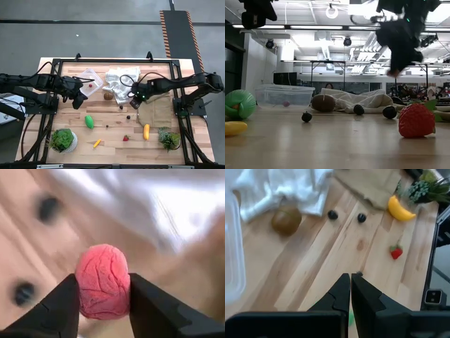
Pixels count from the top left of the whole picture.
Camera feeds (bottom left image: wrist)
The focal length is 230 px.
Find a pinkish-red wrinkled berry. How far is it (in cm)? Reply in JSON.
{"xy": [103, 280], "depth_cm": 9.3}
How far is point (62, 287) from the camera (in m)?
0.09
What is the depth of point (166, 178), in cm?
17.5
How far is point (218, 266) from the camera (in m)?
0.19
